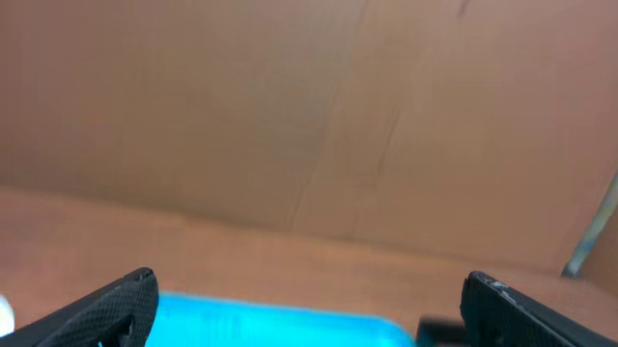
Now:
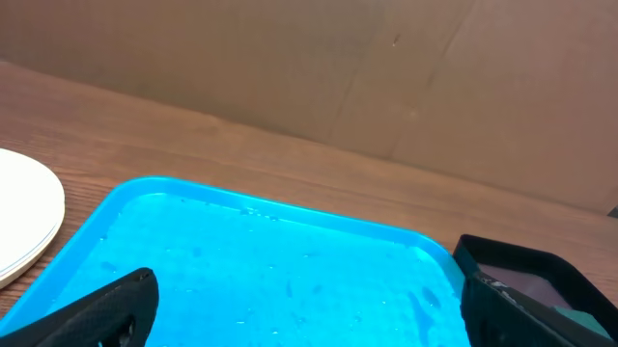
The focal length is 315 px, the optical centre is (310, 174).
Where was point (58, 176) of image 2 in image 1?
[11, 305]
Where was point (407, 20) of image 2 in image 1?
[350, 121]
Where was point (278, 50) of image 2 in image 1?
[238, 152]
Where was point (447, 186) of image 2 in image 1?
[408, 263]
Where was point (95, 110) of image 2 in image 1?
[55, 222]
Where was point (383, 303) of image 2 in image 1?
out of view
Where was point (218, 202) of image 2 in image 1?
[180, 311]
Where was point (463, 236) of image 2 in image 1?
[423, 319]
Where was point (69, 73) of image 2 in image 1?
[30, 185]
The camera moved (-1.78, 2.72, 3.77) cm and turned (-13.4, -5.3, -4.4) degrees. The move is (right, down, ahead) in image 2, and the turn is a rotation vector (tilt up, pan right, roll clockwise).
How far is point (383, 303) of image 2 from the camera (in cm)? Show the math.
Match in image 1: out of view, so can't triangulate
Estimated depth ~ 31.9 cm
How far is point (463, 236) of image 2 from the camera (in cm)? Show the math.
Match in image 1: (423, 319)
Lens distortion: small
With the camera's turn undone = (423, 319) rotated by (13.4, 5.3, 4.4) degrees = (438, 249)
Shift in x = 438 - 463 = -25 px
Pixels from centre = 438 - 310 = 128 px
Depth = (focal length * move right - pixels from centre * move ahead) / shift = (315 * (-1.78) - 128 * 3.77) / (-25) = (-560.7 - 482.56) / (-25) = -1043.26 / (-25) = 41.7 cm
